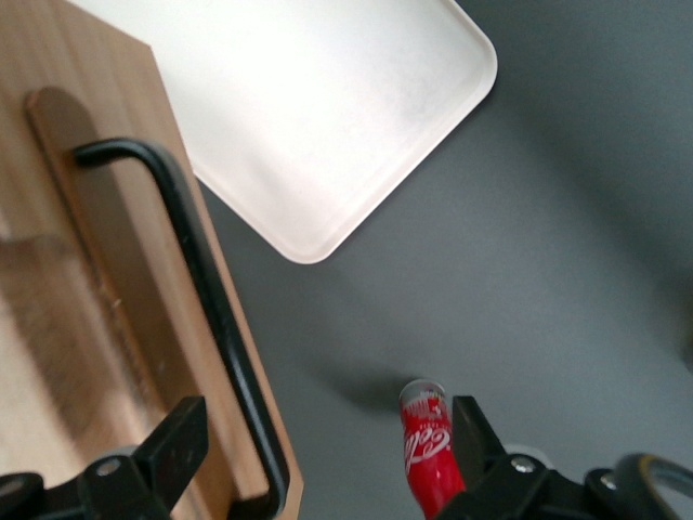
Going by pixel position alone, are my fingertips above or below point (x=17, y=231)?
Below
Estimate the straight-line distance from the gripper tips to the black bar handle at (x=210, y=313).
5.5 centimeters
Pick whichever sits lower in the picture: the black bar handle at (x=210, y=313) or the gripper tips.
The gripper tips
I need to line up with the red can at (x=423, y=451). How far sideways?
Right by 7.1 centimeters
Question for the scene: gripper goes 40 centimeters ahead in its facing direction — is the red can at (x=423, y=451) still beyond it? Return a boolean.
False
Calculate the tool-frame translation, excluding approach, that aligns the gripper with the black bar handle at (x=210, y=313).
Left by 4.4 centimeters and up by 3.2 centimeters
